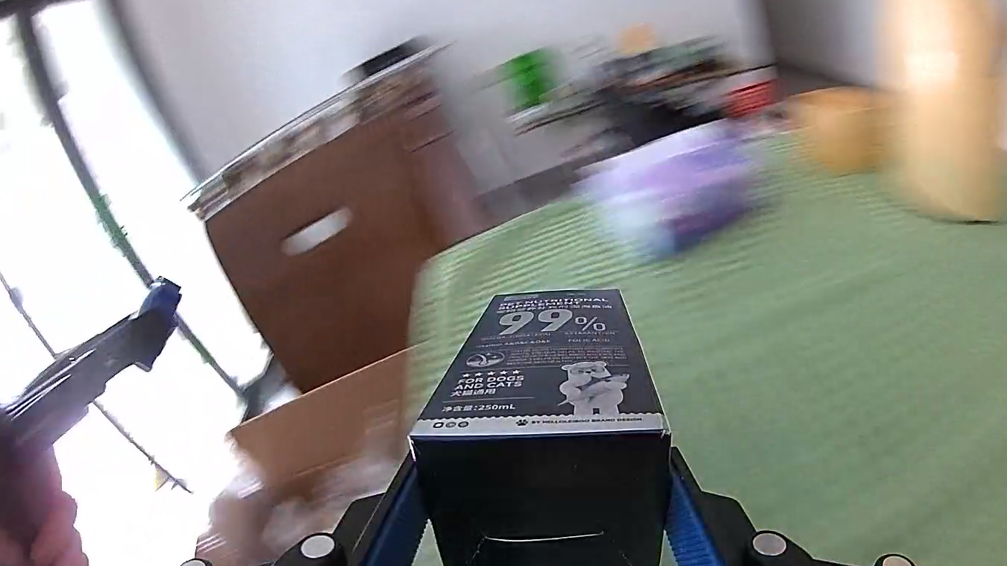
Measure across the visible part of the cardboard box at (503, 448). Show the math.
Real size: about 5.8 cm
Opposite edges: (414, 452), (669, 442)
Apparent size = sqrt((669 - 414)^2 + (452 - 442)^2) = 255 px
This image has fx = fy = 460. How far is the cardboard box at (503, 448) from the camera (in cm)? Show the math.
Distance = focal length * real size / apparent size = 460 * 5.8 / 255 = 10.5 cm
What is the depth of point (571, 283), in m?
0.407
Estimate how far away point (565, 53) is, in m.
2.101
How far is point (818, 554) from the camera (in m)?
0.179
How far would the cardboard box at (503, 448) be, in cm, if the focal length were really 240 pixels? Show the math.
Distance = focal length * real size / apparent size = 240 * 5.8 / 255 = 5.5 cm
